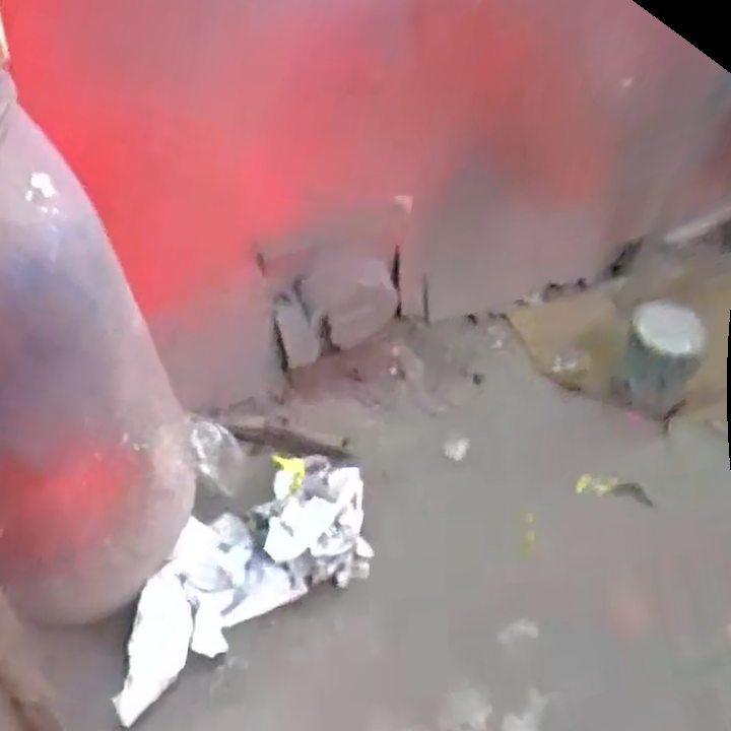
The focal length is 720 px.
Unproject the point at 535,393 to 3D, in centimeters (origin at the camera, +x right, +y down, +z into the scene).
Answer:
(37.7, 6.2, 159.8)

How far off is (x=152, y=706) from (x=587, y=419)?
102.0cm

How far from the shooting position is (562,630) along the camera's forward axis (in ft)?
4.55

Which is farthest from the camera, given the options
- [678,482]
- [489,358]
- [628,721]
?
[489,358]

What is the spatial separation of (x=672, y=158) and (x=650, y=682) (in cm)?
105.3

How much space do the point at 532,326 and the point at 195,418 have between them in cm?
88.3

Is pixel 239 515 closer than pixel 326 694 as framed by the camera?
No

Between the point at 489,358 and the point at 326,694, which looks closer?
the point at 326,694

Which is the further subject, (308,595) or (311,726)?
(308,595)

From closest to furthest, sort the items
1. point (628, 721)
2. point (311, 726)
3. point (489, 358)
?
point (311, 726)
point (628, 721)
point (489, 358)

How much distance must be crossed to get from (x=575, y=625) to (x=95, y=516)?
2.973ft

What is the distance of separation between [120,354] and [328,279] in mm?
572

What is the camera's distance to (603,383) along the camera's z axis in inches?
61.57

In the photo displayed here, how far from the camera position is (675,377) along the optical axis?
4.954 ft

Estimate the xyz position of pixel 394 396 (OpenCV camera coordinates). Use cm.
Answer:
(6.8, 7.3, 170.5)

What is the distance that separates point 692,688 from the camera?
1.29m

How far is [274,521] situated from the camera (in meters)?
1.29

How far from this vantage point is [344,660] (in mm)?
1258

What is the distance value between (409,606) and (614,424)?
588 mm

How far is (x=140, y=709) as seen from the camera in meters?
1.20

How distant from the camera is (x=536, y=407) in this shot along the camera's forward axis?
62.70 inches

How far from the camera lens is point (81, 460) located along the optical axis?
1.07 meters

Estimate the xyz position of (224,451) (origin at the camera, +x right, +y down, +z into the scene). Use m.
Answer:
(-0.286, 0.175, 1.470)
